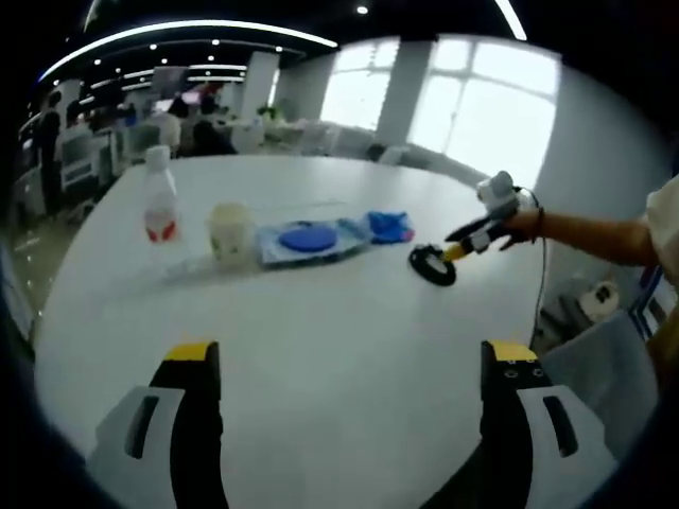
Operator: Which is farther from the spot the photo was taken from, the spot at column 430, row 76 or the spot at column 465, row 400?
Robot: spot at column 430, row 76
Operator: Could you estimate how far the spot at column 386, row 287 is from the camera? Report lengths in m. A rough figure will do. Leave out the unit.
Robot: 0.35
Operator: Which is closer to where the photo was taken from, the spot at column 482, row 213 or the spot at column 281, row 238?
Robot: spot at column 281, row 238
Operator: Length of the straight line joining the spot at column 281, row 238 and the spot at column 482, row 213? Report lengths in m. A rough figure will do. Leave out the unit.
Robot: 1.03
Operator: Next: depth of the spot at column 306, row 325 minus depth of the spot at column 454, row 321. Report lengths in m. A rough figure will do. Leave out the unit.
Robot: -0.06
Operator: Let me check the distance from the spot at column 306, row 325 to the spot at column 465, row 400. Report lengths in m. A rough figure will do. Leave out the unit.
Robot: 0.21
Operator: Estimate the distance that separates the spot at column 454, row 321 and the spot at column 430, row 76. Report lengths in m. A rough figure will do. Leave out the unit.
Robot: 3.12
